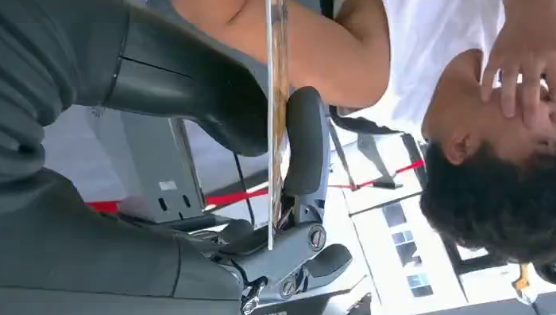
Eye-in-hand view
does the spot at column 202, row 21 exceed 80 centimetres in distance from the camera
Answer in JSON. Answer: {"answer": false}
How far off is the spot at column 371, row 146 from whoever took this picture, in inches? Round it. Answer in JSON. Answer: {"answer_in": 133}
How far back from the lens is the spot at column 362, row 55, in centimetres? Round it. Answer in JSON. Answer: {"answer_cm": 54}
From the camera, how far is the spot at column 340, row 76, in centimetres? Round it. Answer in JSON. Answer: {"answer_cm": 53}
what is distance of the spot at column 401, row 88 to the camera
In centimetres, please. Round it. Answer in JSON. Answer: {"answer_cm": 58}
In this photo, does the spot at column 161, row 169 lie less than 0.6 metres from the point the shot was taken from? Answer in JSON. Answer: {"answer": false}
